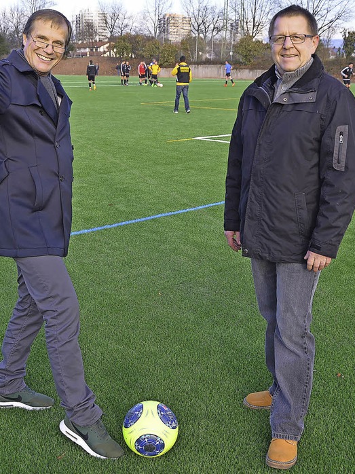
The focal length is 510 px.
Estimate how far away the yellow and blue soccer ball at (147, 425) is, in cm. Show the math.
Endpoints: (150, 400), (150, 457)
True size ≈ 29.9 cm
Apparent size = 457 - 400 = 57 px
Distance = focal length * true size / apparent size = 510 * 29.9 / 57 = 267.5 cm
